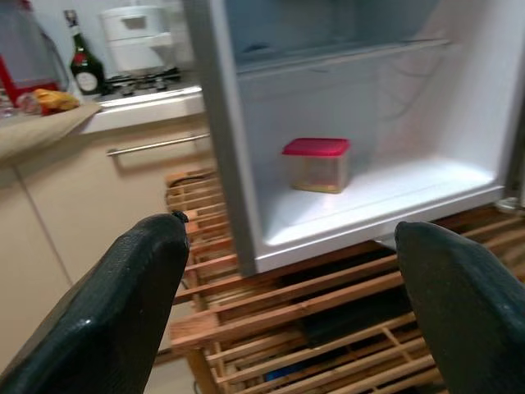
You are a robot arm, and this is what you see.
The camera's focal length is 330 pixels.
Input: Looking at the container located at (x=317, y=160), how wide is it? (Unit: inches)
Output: 4 in
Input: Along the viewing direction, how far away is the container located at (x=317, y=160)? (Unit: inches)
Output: 19 in
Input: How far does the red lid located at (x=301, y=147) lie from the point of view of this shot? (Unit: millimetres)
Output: 511 mm
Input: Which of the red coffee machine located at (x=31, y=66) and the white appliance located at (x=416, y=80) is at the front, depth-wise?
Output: The white appliance
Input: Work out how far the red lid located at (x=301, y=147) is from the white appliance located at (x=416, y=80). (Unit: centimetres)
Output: 25 cm
